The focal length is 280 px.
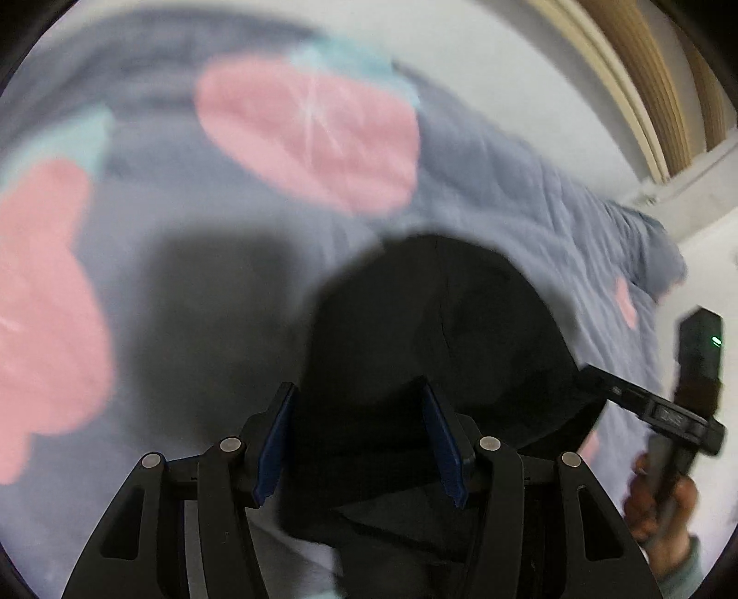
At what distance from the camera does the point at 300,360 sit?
0.15 meters

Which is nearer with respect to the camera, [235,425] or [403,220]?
[235,425]

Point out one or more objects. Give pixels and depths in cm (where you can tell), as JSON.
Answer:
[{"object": "wooden slatted strip", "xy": [646, 83]}, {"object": "white wall", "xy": [485, 69]}, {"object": "grey-blue quilt", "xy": [531, 184], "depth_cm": 30.6}]

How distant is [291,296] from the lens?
162 mm

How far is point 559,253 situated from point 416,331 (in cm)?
30.1

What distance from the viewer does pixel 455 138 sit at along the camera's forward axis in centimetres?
24.9

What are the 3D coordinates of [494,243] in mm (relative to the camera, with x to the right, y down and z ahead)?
(134, -72, 267)

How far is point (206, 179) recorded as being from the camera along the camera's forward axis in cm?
15.3

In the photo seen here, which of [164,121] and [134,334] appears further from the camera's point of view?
[164,121]

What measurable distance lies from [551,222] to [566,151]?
21.1 centimetres

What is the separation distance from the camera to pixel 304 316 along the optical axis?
16.2 centimetres

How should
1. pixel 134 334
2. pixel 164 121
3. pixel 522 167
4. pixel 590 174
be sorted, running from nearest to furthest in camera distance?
pixel 134 334
pixel 164 121
pixel 522 167
pixel 590 174

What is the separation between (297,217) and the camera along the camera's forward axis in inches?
7.08

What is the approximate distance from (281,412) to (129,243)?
0.445 feet

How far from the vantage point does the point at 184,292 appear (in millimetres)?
134

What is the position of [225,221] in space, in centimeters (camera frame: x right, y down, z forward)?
(-8.5, -5.6, 15.4)

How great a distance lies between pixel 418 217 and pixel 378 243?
0.189 ft

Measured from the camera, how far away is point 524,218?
0.31 metres
